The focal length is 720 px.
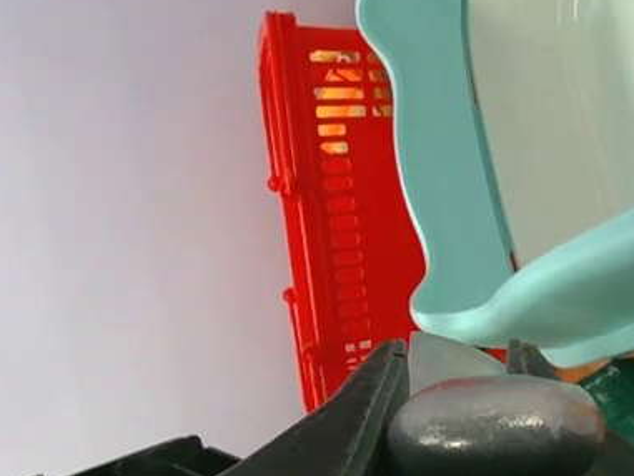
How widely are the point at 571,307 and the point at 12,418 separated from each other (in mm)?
848

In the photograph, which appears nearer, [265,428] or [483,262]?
[483,262]

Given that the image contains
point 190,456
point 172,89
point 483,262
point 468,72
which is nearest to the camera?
point 190,456

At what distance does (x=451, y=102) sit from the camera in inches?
21.38

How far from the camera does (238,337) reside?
100.5 centimetres

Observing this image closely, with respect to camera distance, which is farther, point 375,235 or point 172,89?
point 172,89

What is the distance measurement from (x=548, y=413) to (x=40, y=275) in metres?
0.97

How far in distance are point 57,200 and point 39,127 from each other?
91mm

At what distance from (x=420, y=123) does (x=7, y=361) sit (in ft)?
2.25

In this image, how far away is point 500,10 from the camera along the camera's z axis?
21.60 inches

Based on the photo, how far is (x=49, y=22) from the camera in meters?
0.95

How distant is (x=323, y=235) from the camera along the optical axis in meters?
0.63

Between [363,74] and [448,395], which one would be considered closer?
[448,395]

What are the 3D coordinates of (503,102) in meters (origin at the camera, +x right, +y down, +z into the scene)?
(0.147, -0.107, 0.550)

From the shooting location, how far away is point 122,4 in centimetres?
95.4

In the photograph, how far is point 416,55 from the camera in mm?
533

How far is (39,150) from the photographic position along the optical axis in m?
0.96

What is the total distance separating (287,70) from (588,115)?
24.9cm

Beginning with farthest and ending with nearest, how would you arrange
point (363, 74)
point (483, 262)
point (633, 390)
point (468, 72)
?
point (363, 74) → point (468, 72) → point (483, 262) → point (633, 390)

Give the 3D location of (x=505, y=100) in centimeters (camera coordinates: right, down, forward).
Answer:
(14.8, -10.8, 55.0)

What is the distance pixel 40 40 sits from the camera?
3.111 feet

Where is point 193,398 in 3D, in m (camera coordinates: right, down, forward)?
(-0.161, 0.218, 1.005)

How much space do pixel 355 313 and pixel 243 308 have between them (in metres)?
0.38
